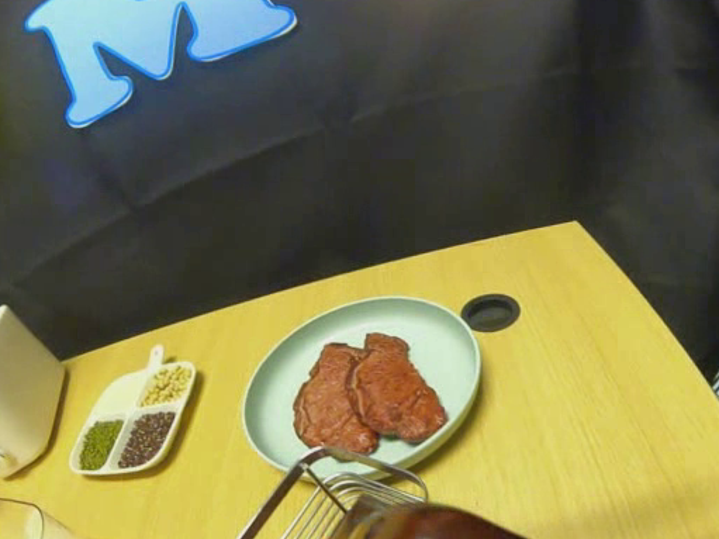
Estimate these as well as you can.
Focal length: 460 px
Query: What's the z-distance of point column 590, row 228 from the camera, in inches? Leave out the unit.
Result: 23.7
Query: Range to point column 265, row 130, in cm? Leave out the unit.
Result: 56.9
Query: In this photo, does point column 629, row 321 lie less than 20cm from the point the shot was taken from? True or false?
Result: False
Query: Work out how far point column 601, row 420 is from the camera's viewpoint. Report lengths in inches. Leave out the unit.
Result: 10.4
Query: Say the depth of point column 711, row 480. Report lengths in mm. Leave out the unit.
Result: 188
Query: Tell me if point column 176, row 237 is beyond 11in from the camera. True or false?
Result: True
